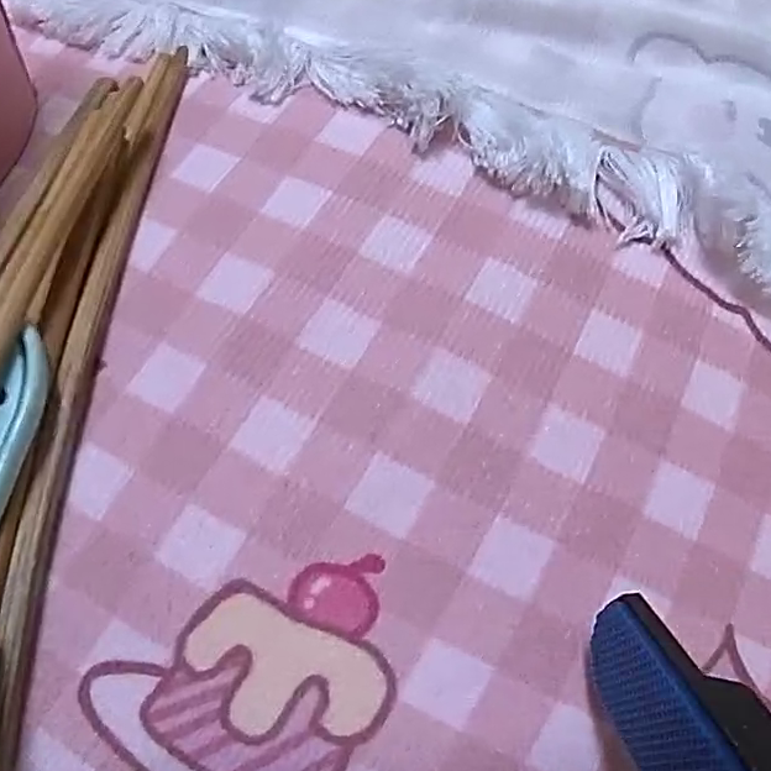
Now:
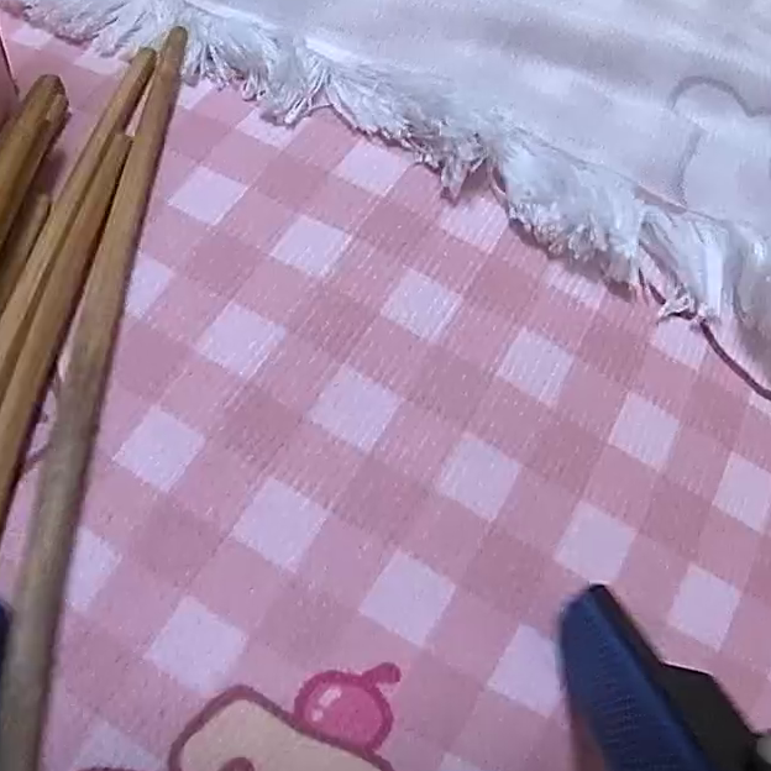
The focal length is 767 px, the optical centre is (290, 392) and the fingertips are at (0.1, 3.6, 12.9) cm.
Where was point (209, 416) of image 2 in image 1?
[209, 347]
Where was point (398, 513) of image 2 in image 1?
[378, 419]
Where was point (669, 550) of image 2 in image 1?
[639, 448]
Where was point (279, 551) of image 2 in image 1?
[272, 457]
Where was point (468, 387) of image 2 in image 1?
[439, 310]
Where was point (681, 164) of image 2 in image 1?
[638, 109]
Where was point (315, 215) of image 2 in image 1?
[300, 176]
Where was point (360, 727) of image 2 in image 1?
[348, 613]
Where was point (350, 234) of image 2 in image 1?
[330, 189]
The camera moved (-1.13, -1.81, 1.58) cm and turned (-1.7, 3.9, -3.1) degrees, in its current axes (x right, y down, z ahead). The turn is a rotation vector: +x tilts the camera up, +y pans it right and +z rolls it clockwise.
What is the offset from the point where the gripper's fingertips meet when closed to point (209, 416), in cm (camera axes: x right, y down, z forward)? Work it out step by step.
Same point in image 1: (209, 347)
Lens distortion: small
Corrected for the turn = (209, 347) rotated by (1.7, -3.9, 3.1) degrees = (159, 318)
Disparity in y = 318 - 416 = -98 px
Pixels from centre = 318 - 392 = -74 px
Depth = (focal length * move down - pixels from centre * move ahead) / disparity = (767 * (-1.81) - (-74) * 1.58) / (-98) = (-1388.27 - (-116.92)) / (-98) = -1271.35 / (-98) = 13.0 cm
Right of the camera = (x - centre x) * depth / focal length = (209 - 290) * 13.0 / 767 = -1.4 cm
Down from the camera = (y - centre y) * depth / focal length = (416 - 392) * 13.0 / 767 = 0.4 cm
Offset = (right, down, depth) - fingertips = (-1.4, 0.4, 13.0) - (0.1, 3.6, 12.9) = (-1.5, -3.2, 0.1) cm
Would the fingertips close on that exact spot? no
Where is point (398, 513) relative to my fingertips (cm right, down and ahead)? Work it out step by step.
Same point in image 1: (378, 419)
Lens distortion: small
Corrected for the turn = (378, 419) rotated by (1.7, -3.9, 3.1) degrees = (324, 399)
Disparity in y = 399 - 513 = -114 px
Pixels from centre = 399 - 392 = 7 px
Depth = (focal length * move down - pixels from centre * move ahead) / disparity = (767 * (-1.81) - 7 * 1.58) / (-114) = (-1388.27 - 11.06) / (-114) = -1399.33 / (-114) = 12.3 cm
Right of the camera = (x - centre x) * depth / focal length = (398 - 290) * 12.3 / 767 = 1.7 cm
Down from the camera = (y - centre y) * depth / focal length = (513 - 392) * 12.3 / 767 = 1.9 cm
Offset = (right, down, depth) - fingertips = (1.7, 1.9, 12.3) - (0.1, 3.6, 12.9) = (1.6, -1.7, -0.6) cm
Would the fingertips close on that exact spot? maybe
